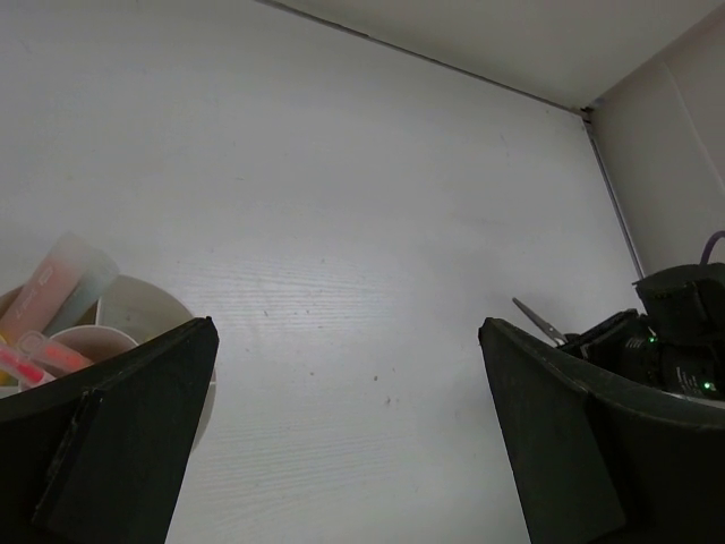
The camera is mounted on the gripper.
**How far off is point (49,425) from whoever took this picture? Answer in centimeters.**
About 7.2 cm.

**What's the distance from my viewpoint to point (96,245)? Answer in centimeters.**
Looks like 37.1 cm.

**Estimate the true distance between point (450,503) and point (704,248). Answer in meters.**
Around 0.620 m, point to point.

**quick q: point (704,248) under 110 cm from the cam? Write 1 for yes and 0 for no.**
1

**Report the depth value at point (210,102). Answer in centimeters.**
47.4 cm from the camera.

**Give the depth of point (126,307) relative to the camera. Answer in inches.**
Point (126,307) sits about 11.6 in away.

